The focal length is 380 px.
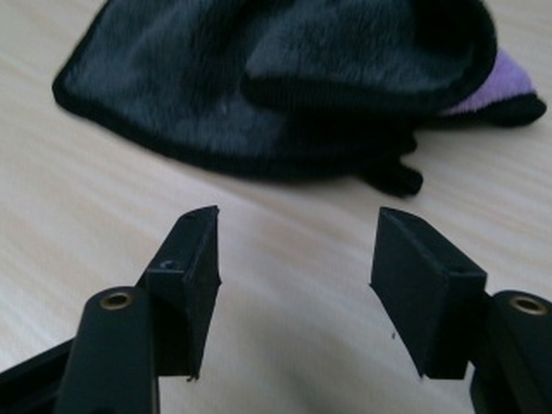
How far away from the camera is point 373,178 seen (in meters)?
0.160

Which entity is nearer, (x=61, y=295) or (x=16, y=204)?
(x=61, y=295)

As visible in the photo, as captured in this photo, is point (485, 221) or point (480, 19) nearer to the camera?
point (480, 19)

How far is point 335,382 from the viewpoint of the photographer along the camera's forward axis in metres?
0.117

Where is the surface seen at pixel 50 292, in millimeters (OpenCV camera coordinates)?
(-80, 31, 130)

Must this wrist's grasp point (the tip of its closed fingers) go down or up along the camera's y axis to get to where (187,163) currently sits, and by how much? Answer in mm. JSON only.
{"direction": "up", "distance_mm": 26}

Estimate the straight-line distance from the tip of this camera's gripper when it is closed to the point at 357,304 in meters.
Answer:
0.041

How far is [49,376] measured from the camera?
0.060 m

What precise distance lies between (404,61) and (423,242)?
74mm

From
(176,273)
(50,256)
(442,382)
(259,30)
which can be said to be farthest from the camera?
(259,30)

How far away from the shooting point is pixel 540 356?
0.055 meters

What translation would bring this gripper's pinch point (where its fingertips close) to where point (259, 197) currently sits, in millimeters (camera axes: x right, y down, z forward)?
(-11, -10, 43)

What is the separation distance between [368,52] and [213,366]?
0.364ft

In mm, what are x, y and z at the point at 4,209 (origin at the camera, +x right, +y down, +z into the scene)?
(-111, 1, 148)

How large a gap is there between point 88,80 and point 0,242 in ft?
0.294

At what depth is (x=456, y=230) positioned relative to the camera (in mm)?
149

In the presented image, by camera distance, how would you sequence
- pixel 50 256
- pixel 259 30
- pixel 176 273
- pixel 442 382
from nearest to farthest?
pixel 176 273 < pixel 442 382 < pixel 50 256 < pixel 259 30

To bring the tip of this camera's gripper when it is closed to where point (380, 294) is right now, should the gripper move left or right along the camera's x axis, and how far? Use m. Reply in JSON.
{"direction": "right", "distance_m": 0.023}

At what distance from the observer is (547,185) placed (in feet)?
0.534

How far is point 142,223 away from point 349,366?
0.092m

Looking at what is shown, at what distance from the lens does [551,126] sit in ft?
0.598

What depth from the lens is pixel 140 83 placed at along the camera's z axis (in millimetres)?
180

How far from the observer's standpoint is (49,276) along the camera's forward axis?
13.3cm

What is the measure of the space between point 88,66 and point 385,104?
152 mm

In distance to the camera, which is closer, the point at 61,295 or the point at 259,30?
the point at 61,295

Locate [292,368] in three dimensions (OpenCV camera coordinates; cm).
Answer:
(0.5, 5.1, 11.9)

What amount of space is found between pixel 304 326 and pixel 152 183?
86 mm
